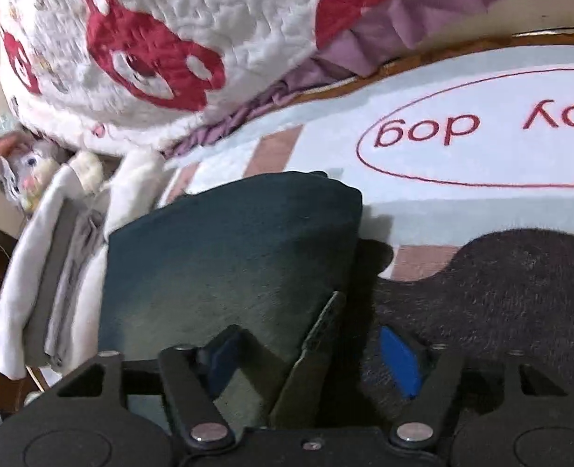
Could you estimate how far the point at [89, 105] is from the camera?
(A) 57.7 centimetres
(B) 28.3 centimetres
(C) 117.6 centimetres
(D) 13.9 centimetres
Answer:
(A) 57.7 centimetres
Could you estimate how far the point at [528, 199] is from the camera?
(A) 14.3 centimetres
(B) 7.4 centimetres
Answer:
(A) 14.3 centimetres
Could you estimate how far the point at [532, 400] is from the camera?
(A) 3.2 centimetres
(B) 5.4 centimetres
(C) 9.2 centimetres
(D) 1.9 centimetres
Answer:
(B) 5.4 centimetres
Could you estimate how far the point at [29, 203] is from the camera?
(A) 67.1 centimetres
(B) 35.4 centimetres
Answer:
(A) 67.1 centimetres
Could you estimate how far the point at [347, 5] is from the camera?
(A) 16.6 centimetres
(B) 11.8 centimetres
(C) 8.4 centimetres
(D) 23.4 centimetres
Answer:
(D) 23.4 centimetres
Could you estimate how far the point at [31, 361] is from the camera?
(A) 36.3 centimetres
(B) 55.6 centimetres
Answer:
(A) 36.3 centimetres
